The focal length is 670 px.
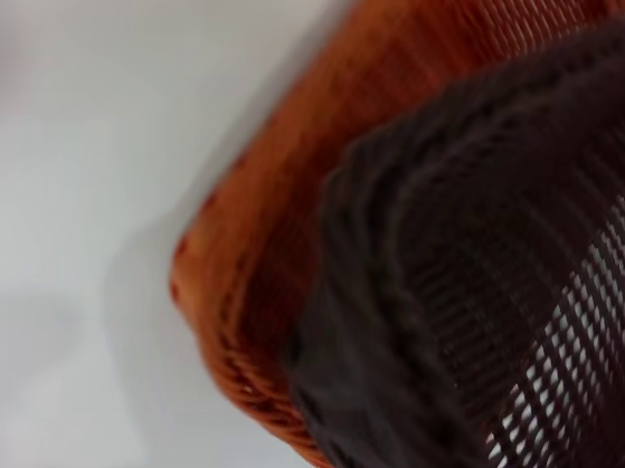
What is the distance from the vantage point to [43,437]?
0.280 meters

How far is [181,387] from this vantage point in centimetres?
30.7

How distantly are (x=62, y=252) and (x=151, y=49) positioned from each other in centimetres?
8.8

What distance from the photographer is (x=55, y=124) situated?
0.259 metres

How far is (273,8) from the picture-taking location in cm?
29.4

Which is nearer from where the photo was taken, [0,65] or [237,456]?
[0,65]

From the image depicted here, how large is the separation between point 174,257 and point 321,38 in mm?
117

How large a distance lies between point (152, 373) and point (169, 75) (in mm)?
128

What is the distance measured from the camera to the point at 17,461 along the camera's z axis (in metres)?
0.276

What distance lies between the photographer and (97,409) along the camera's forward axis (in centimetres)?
29.0

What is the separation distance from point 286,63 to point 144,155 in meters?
0.074

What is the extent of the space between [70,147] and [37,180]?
1.7 centimetres

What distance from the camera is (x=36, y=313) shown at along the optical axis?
27.1cm

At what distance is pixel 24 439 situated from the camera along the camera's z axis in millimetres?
276

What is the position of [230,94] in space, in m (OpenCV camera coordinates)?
(-0.035, -0.059, 0.290)

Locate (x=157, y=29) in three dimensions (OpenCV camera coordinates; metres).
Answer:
(-0.061, -0.081, 0.272)

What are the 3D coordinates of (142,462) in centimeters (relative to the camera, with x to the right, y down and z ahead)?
(-7.5, 10.2, 30.4)

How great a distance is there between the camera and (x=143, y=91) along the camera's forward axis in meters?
0.273

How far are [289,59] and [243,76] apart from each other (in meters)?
0.023
